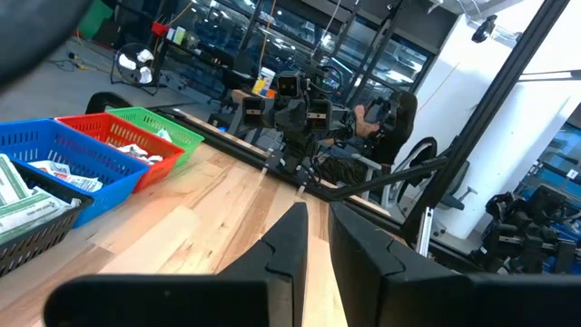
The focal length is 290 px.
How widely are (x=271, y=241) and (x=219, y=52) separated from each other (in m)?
4.271

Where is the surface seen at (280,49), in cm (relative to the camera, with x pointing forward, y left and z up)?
(418.7, 17.5, 166.6)

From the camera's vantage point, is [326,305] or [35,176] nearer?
[35,176]

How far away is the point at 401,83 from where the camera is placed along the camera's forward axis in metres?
4.113

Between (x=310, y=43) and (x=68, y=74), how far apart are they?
3.039 m

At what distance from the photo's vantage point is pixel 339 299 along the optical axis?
1.374ft

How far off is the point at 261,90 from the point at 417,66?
9.198 feet

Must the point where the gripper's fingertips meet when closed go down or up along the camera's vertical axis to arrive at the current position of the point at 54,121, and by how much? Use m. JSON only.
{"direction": "up", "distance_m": 0.080}

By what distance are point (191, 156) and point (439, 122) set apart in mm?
4183

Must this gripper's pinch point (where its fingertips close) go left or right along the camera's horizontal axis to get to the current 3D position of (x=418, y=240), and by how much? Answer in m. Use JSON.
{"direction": "right", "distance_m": 0.299}

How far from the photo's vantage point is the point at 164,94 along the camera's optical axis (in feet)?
13.892

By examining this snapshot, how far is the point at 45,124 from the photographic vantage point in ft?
1.257

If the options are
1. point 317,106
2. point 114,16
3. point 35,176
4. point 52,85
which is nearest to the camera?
point 35,176

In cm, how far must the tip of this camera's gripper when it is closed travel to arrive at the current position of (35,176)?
31.7

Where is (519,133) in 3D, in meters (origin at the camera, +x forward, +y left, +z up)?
(3.526, -2.756, 0.393)

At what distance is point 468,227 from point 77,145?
4.318 metres

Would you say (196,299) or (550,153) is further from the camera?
(550,153)

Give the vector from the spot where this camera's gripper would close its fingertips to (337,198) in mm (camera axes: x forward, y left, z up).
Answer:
(667, -108, -65)

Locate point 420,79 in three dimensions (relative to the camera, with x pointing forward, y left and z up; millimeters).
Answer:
(4073, -1788, 1209)

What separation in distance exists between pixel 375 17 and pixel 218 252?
4436 millimetres

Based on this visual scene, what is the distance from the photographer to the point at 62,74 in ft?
10.591

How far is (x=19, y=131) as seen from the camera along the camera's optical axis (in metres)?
0.353

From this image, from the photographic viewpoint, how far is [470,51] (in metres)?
3.882

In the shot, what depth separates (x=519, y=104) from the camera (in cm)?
353.2

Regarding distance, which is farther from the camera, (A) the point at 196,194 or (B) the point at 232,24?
(B) the point at 232,24

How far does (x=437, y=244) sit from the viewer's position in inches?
31.03

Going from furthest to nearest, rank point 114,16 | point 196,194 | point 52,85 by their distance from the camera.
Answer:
point 114,16 > point 52,85 > point 196,194
